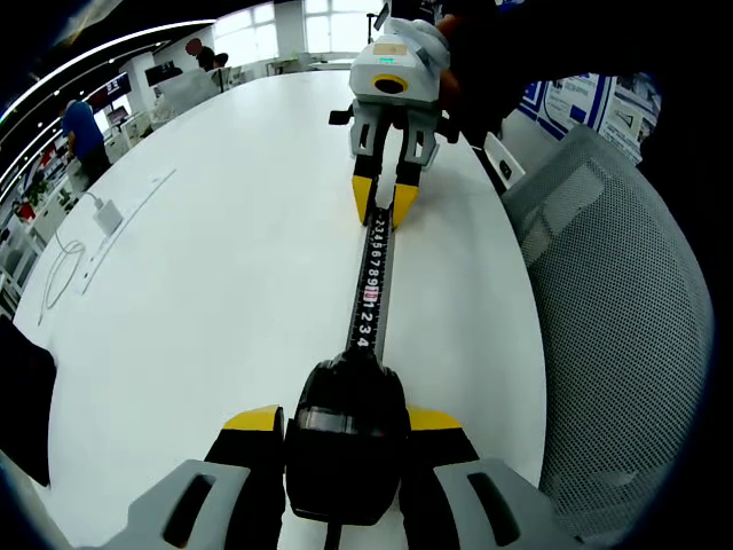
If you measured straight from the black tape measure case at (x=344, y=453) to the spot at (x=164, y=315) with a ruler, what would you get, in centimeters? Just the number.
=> 21.5
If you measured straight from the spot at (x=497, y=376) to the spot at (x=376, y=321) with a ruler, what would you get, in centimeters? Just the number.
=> 10.8
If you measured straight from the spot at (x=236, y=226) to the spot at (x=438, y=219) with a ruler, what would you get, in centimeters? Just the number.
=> 22.4
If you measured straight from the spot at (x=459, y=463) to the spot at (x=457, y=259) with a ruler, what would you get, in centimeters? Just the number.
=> 19.5
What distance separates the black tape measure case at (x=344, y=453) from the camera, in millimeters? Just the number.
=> 68
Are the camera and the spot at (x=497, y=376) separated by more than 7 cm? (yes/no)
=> yes
